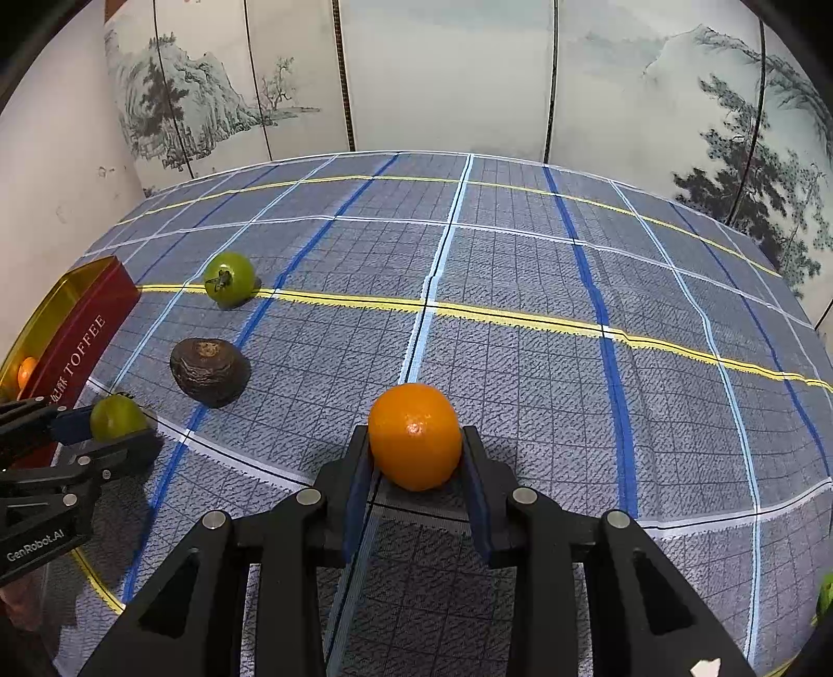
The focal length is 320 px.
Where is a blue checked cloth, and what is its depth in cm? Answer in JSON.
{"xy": [521, 271], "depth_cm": 20.2}
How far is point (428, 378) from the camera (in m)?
0.15
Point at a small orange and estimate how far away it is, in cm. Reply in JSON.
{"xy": [415, 435], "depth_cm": 10.0}
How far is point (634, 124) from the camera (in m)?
0.44
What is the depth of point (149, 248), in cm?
29.7
